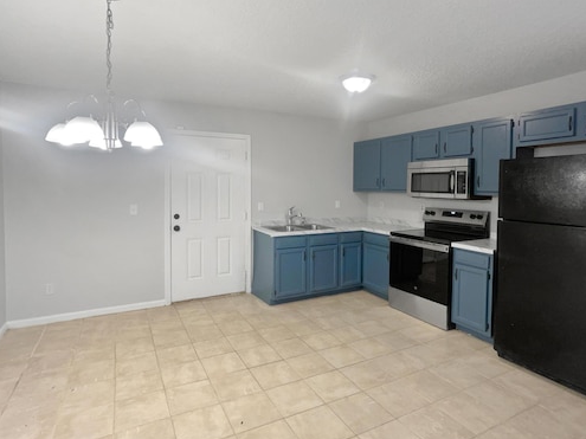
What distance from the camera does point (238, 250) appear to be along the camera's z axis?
4.87 m

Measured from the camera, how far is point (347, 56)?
9.26 ft

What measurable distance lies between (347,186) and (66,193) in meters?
3.47

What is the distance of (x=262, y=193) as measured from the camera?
194 inches

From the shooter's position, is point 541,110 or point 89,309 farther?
point 89,309

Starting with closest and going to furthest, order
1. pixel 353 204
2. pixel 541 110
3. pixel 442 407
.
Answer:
pixel 442 407 → pixel 541 110 → pixel 353 204

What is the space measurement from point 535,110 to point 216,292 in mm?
3941

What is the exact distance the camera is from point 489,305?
3.16 metres

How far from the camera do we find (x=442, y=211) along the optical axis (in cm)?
428

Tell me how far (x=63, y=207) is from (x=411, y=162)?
3.80 metres

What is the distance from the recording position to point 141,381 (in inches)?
109

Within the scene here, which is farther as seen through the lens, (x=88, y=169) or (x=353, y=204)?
(x=353, y=204)

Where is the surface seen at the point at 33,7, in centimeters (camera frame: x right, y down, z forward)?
(-144, -119, 222)

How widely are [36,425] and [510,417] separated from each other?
2.85 m

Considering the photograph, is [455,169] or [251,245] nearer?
[455,169]

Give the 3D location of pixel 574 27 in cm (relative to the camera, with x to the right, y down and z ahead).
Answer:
(175, -119, 224)

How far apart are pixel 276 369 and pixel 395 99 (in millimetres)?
3046

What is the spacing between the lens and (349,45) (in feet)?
8.59

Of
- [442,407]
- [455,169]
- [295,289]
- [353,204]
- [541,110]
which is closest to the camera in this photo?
[442,407]

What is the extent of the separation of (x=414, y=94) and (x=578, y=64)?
55.4 inches

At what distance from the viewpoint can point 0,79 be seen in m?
3.65

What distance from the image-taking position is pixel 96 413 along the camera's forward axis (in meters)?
2.39

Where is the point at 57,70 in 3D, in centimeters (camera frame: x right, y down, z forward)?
(-199, -126, 334)
